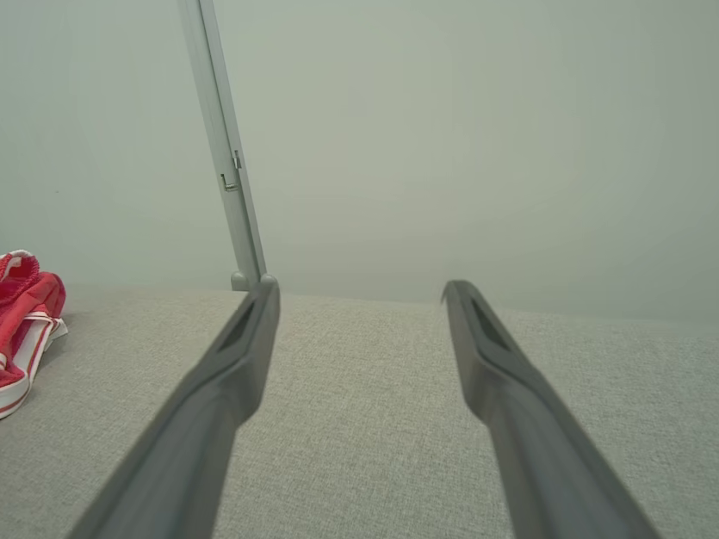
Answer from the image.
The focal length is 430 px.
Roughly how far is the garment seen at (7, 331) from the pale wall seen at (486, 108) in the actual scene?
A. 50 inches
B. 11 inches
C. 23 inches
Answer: C
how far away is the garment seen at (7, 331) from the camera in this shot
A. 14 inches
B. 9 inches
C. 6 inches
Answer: A
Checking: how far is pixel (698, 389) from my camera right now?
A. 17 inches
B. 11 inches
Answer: B
